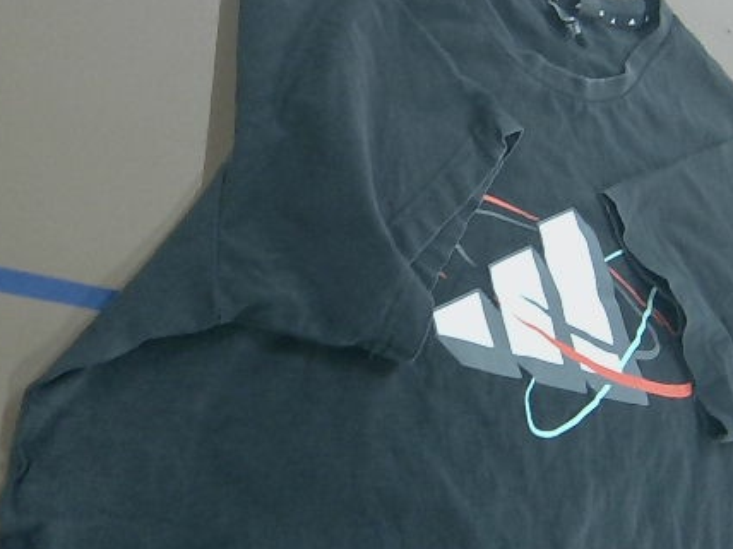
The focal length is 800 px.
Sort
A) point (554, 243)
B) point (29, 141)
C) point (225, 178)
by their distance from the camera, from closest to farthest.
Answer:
1. point (29, 141)
2. point (225, 178)
3. point (554, 243)

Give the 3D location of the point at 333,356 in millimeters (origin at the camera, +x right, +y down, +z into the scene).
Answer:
(-16, 39, 380)

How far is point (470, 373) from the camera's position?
0.426 m

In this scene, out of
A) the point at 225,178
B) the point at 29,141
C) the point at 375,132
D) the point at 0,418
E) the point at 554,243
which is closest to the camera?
the point at 0,418

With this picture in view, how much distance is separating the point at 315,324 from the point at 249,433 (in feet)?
0.196

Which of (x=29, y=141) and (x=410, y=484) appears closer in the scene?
(x=29, y=141)

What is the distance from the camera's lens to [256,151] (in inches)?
14.95

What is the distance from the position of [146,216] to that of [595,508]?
0.291 metres

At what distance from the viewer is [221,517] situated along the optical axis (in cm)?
33.4

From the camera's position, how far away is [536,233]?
47.6 centimetres

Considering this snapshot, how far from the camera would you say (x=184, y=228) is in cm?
35.3

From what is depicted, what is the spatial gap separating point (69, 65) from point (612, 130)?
0.352m

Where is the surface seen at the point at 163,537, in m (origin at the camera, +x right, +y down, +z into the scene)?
(-0.081, 0.105, 0.321)

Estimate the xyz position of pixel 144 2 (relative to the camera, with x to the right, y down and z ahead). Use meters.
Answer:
(-0.105, -0.129, 0.370)

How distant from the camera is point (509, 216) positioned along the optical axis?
0.467m

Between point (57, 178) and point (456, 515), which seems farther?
point (456, 515)

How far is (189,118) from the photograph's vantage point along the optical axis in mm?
371

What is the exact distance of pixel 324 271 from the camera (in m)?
0.385

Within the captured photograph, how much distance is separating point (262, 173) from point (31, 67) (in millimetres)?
111

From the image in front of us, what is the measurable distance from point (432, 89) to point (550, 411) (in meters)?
0.194

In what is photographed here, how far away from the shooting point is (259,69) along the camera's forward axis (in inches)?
15.46

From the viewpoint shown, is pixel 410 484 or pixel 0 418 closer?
pixel 0 418

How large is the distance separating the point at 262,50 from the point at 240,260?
0.368 feet
